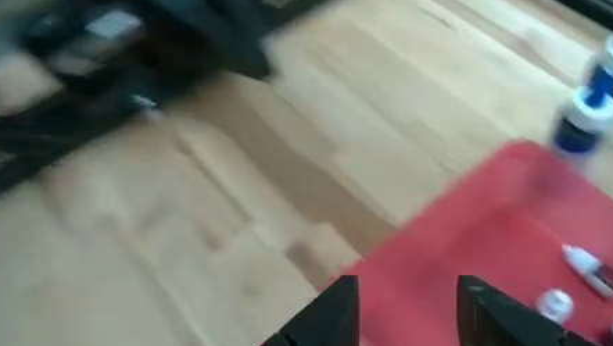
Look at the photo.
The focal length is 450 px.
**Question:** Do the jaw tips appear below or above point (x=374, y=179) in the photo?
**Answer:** Below.

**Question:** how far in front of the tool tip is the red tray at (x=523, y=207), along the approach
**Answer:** 254 millimeters.

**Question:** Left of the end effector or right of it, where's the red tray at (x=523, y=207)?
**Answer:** right

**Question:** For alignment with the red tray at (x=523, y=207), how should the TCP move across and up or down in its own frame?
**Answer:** Right 115 millimeters / down 68 millimeters.

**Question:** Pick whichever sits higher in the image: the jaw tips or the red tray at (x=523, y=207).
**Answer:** The red tray at (x=523, y=207).

